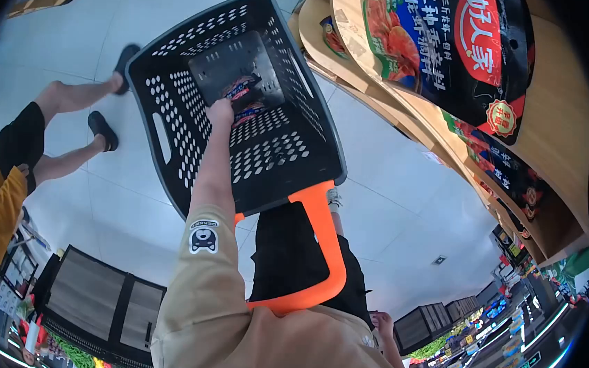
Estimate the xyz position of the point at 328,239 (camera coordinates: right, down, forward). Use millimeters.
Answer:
(61, 96, 361)

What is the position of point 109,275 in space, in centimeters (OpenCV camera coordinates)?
(-202.1, 100.0, 150.7)

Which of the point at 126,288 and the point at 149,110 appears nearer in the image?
the point at 149,110

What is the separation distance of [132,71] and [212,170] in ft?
1.11

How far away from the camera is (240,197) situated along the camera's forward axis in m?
0.50

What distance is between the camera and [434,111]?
0.35m

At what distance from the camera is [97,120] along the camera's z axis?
74.5 centimetres

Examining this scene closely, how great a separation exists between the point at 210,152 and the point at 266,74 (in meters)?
0.58

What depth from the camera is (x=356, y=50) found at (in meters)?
0.28

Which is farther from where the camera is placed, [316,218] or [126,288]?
[126,288]

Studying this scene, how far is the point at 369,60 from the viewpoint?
0.29m

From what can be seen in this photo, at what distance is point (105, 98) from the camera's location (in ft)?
2.36

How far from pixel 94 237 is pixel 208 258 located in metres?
2.14

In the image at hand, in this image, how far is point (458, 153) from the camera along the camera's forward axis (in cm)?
41.8

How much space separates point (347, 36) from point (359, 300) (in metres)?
0.65

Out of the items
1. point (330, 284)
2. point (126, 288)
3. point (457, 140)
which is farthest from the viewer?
point (126, 288)

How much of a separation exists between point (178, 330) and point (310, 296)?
0.720 ft

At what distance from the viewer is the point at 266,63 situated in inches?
30.02

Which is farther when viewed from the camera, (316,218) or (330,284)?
(316,218)

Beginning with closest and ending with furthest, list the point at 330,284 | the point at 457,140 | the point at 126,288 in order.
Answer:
the point at 330,284
the point at 457,140
the point at 126,288

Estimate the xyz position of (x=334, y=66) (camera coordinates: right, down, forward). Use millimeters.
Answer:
(121, -347, 552)

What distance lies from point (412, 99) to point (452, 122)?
108 mm

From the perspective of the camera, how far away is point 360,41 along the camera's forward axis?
27.1 cm
